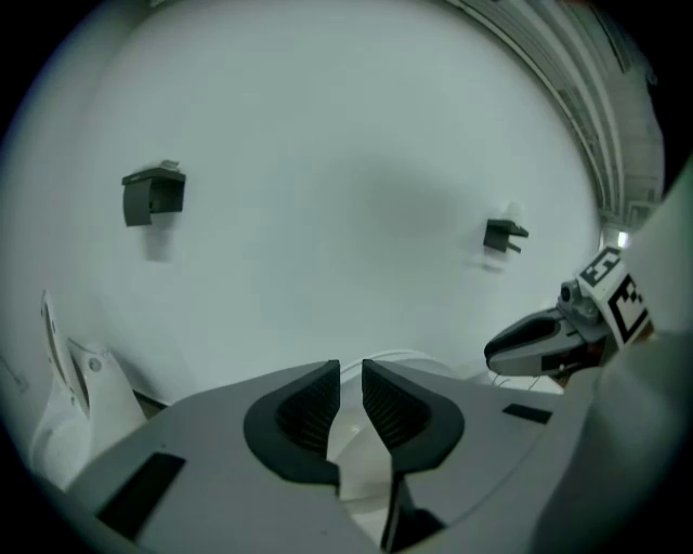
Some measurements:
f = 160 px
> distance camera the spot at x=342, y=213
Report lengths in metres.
0.390 m.
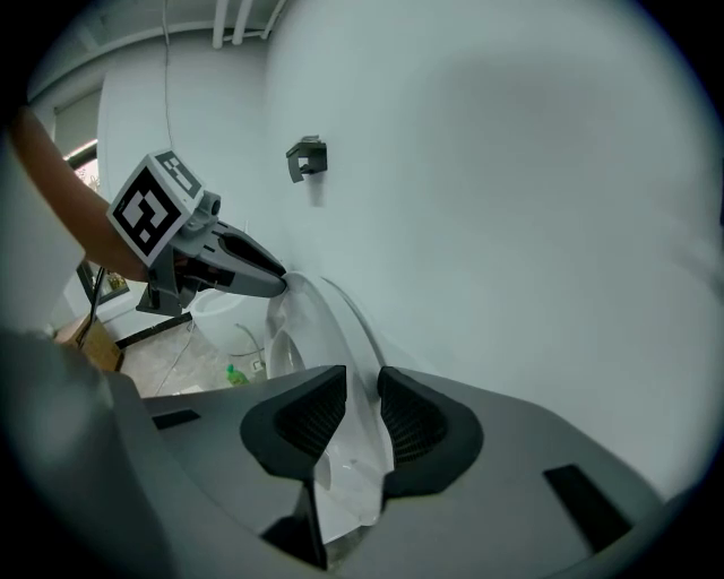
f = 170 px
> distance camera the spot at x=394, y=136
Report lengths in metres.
0.321 m.
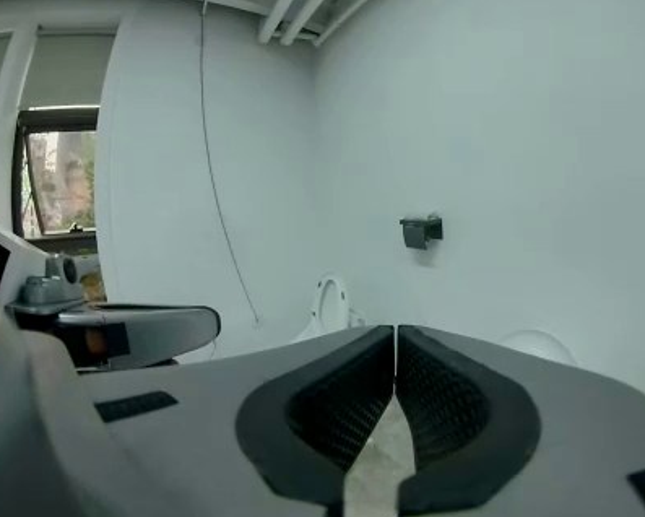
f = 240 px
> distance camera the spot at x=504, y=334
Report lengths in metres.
0.812 m.
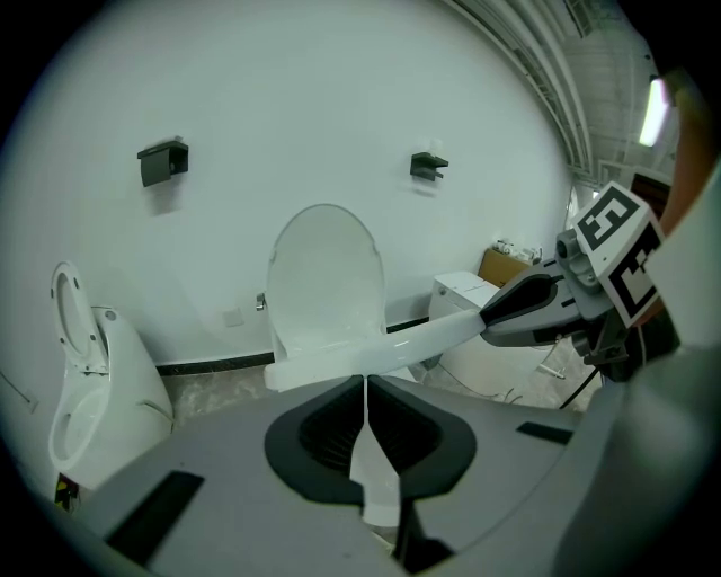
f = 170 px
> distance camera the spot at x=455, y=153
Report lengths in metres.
0.752 m.
